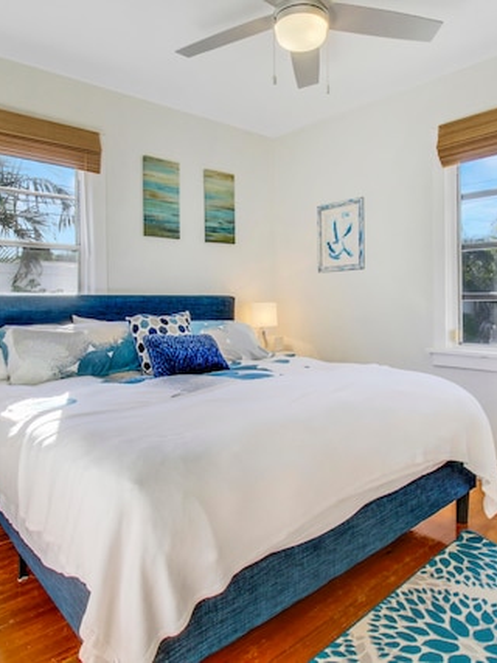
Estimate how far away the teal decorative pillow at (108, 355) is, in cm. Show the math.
Edge pixels: (76, 370), (139, 358)
True size ≈ 38.7 cm
Apparent size = √((139 - 76)² + (370 - 358)²) = 64 px
Focal length ≈ 480 px
Depth = focal length · true size / apparent size = 480 · 38.7 / 64 = 290.2 cm
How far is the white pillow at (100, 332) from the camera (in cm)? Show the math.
Edge pixels: (73, 324), (129, 330)
True size ≈ 35.2 cm
Apparent size = √((129 - 73)² + (330 - 324)²) = 56 px
Depth = focal length · true size / apparent size = 480 · 35.2 / 56 = 301.7 cm
